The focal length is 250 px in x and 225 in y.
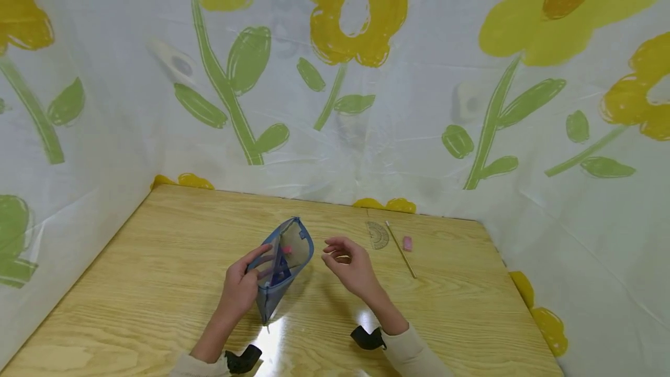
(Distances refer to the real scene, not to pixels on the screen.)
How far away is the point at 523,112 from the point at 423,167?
25.3 centimetres

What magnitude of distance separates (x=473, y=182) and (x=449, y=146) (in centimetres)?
17.4

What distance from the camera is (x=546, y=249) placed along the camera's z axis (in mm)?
578

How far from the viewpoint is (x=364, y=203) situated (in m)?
0.75

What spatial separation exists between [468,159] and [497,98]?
0.564 ft

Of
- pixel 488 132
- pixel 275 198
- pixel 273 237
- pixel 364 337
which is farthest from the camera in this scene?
pixel 275 198

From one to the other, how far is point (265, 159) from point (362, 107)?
11.32 inches

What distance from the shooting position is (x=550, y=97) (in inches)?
21.15

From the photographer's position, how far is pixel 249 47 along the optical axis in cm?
44.9

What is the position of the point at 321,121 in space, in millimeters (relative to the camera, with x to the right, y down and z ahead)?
(-36, -168, 557)

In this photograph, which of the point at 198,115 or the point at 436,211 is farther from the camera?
the point at 436,211

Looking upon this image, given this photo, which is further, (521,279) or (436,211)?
(436,211)

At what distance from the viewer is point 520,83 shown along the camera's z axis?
1.711ft

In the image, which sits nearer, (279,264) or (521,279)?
(279,264)

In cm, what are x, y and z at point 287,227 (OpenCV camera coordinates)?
(-12.1, 10.9, 59.8)

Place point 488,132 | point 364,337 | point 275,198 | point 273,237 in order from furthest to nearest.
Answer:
1. point 275,198
2. point 488,132
3. point 273,237
4. point 364,337

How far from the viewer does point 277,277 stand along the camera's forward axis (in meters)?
0.53

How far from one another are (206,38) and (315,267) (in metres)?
0.55

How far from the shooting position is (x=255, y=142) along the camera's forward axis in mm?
598

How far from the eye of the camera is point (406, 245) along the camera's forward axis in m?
0.67

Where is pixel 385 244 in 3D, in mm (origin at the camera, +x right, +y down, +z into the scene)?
(130, 170, 660)

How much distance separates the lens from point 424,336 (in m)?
0.51

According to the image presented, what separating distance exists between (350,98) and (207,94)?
298 millimetres
